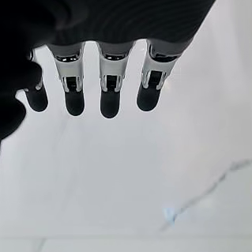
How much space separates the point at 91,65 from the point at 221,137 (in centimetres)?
42.6

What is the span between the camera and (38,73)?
0.072 metres

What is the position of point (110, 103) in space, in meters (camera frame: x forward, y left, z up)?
(0.194, 0.012, 0.017)

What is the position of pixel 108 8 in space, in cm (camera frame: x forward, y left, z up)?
(8.0, 0.6, 3.6)

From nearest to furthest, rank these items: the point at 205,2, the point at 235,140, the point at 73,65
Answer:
the point at 205,2 < the point at 73,65 < the point at 235,140

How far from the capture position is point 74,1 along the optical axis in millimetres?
69

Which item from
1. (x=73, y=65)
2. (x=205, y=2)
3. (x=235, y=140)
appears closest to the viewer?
(x=205, y=2)

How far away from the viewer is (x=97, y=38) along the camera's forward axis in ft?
0.311

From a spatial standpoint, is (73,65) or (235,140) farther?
(235,140)

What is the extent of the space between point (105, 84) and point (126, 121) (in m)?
0.555

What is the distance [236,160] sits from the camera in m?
0.640

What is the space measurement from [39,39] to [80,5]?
15mm

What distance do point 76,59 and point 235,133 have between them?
1.941 feet

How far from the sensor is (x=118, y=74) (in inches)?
6.43

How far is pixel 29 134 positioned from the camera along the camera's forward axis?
0.822m

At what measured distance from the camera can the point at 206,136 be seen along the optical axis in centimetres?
67.0

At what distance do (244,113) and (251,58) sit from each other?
133 millimetres

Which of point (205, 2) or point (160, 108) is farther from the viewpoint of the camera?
point (160, 108)

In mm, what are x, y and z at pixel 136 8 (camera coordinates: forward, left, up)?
(83, -3, 37)

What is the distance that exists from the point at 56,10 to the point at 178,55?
76 mm

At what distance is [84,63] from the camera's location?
0.800m

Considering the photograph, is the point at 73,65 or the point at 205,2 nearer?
the point at 205,2

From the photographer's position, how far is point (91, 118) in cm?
75.7
